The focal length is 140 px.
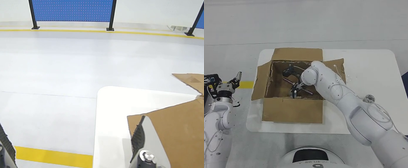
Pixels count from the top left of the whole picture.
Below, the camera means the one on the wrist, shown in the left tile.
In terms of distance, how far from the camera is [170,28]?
121.12 inches

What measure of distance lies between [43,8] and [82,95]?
2.110m

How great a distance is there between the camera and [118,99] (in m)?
0.462

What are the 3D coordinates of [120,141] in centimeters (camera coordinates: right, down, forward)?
(4.8, 14.0, 34.4)

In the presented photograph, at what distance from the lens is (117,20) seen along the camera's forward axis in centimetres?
290.1

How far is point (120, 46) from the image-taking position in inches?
96.77

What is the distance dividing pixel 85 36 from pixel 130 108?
2429mm

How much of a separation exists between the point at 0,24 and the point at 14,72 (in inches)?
72.49

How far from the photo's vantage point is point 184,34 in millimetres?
3143

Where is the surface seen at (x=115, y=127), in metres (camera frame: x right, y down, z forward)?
(0.037, 0.114, 0.374)

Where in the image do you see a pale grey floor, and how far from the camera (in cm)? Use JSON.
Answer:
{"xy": [4, 63], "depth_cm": 174.7}

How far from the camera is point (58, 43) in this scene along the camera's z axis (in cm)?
236.5

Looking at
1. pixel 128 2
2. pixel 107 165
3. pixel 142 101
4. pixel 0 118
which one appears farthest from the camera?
pixel 128 2

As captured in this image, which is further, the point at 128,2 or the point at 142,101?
the point at 128,2

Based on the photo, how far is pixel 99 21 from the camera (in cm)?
287.9

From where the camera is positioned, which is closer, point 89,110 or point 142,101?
point 142,101

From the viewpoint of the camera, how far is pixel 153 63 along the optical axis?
215.2cm

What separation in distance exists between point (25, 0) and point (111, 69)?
2.110 meters
